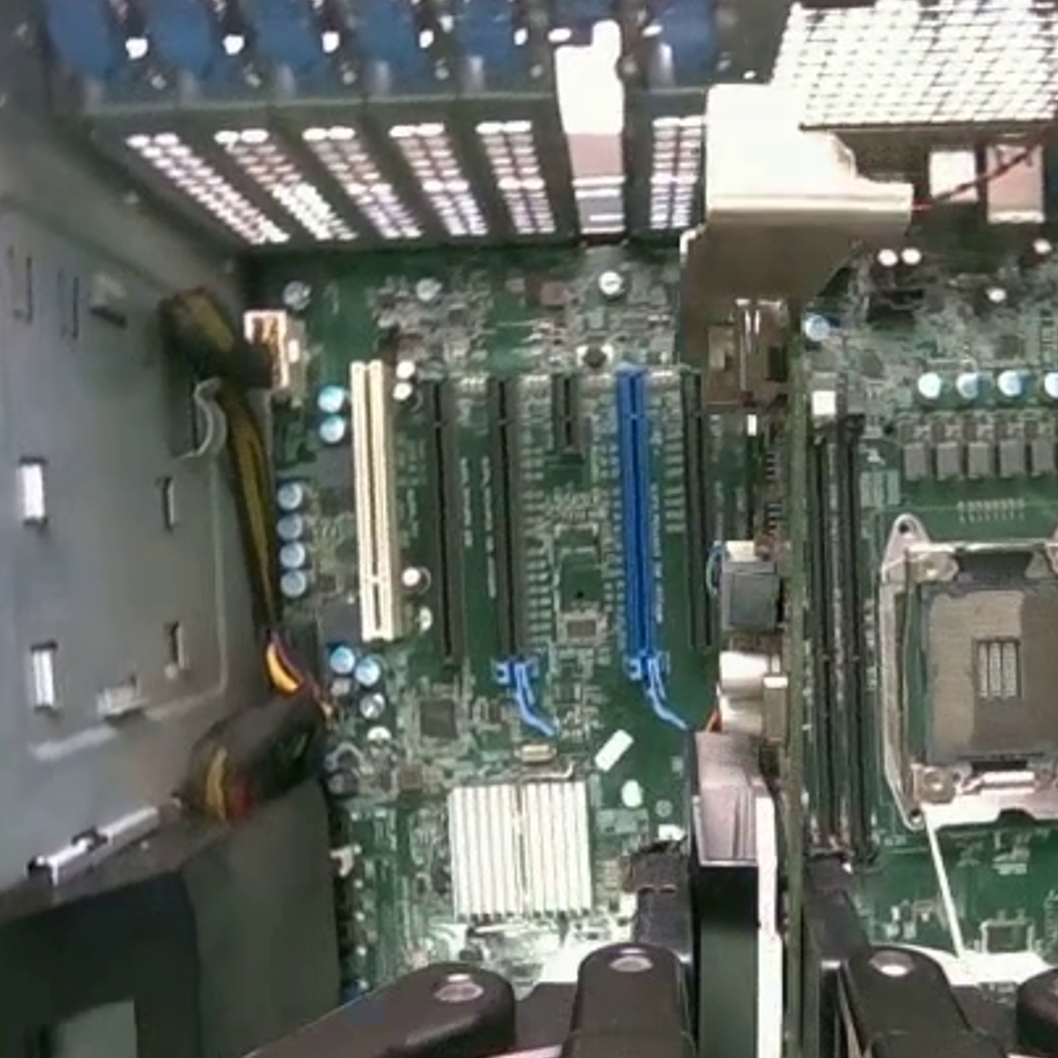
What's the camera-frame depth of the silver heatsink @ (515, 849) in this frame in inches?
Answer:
13 inches
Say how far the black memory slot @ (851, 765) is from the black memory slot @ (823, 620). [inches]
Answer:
2 inches
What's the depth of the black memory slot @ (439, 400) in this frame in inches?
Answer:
13 inches
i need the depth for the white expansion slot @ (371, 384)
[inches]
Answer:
12 inches
